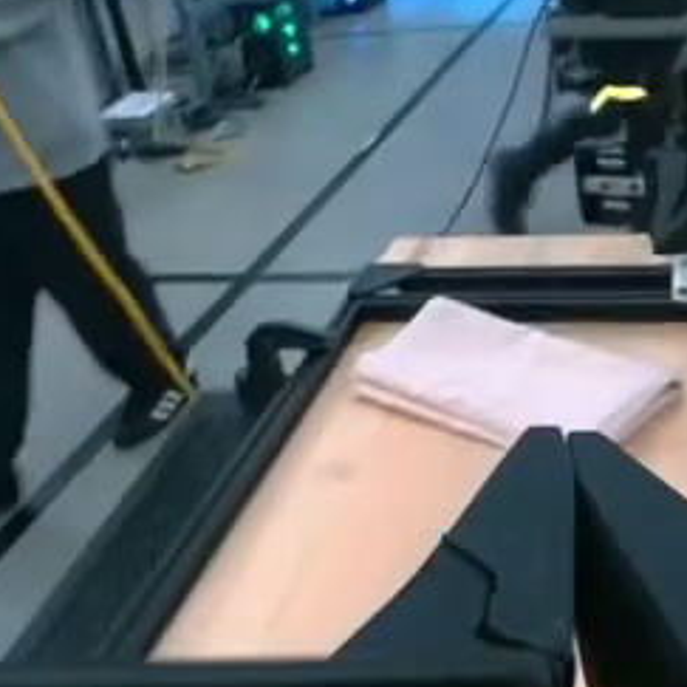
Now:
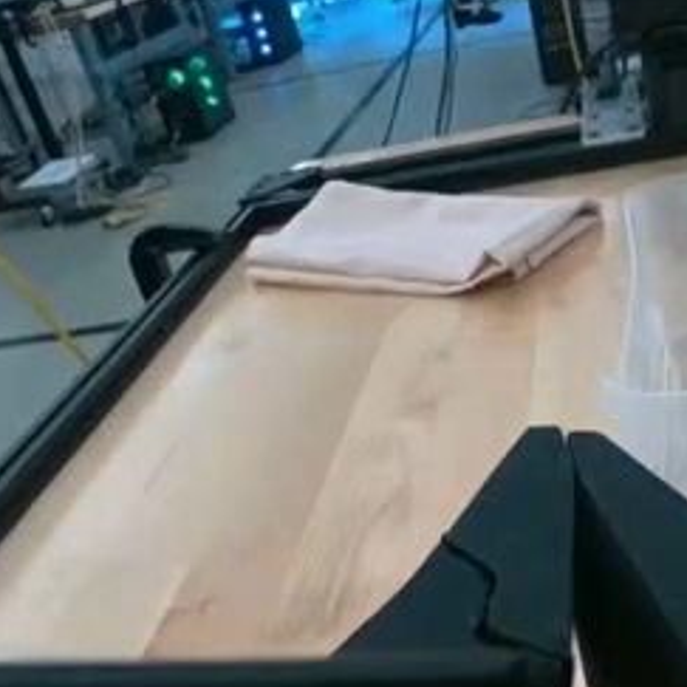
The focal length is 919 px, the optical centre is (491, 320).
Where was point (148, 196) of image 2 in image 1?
[222, 142]
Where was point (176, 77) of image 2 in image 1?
[262, 23]
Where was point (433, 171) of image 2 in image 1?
[528, 294]
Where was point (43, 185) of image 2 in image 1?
[123, 116]
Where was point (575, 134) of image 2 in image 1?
[665, 280]
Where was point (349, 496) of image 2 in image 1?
out of view
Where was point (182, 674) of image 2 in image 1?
on the gripper
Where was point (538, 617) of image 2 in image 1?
on the gripper
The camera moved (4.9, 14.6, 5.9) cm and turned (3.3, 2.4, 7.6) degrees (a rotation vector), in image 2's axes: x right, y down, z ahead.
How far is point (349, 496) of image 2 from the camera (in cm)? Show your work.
Same point in image 1: out of view, so can't triangulate
Depth by eye ≈ 41.3 cm
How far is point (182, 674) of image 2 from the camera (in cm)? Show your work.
Same point in image 1: it moves with the camera, so can't triangulate
Depth by eye ≈ 3.5 cm
